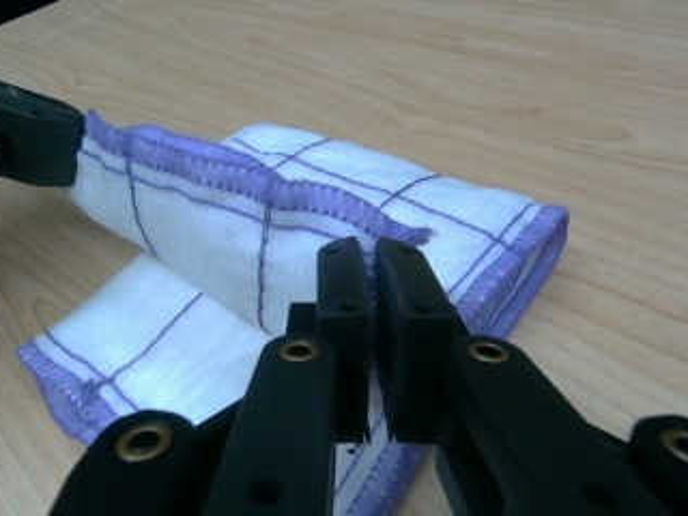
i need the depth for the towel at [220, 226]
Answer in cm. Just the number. 14.3
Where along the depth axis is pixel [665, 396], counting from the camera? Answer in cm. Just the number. 14.0
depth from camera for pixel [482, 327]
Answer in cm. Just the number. 13.6
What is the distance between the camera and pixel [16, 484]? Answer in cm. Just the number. 13.6
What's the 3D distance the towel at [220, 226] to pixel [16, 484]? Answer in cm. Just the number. 10.0
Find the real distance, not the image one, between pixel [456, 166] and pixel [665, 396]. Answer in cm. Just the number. 12.2
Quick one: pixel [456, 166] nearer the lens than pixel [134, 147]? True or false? False
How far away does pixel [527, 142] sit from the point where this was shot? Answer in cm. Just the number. 22.7
